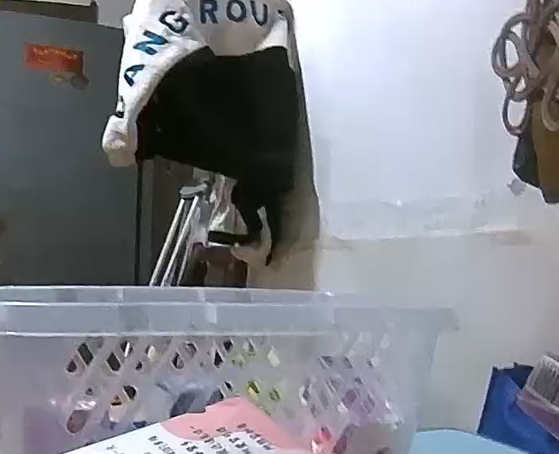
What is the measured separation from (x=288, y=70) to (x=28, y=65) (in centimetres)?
158.1

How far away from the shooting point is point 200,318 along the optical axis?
0.289 metres

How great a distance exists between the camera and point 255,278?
5.981 ft

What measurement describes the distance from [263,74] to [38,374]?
4.705ft

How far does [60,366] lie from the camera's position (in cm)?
26.9

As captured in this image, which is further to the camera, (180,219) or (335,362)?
(180,219)

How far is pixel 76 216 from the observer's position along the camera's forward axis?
2791mm

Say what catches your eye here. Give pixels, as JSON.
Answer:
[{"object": "clear lattice basket", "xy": [199, 318]}]

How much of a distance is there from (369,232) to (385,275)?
109mm

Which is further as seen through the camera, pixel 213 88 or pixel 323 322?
pixel 213 88

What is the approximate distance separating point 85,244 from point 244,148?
4.975 ft

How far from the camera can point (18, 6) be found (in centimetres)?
283.9

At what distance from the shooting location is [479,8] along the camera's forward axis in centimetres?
110.3

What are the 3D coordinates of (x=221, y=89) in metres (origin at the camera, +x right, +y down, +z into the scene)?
(-0.135, -0.346, 1.569)

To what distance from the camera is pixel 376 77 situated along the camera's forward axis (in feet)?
4.559

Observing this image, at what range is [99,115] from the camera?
9.381 ft

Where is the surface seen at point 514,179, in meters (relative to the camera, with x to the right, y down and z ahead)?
(0.395, -0.091, 1.024)

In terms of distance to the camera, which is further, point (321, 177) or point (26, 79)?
point (26, 79)
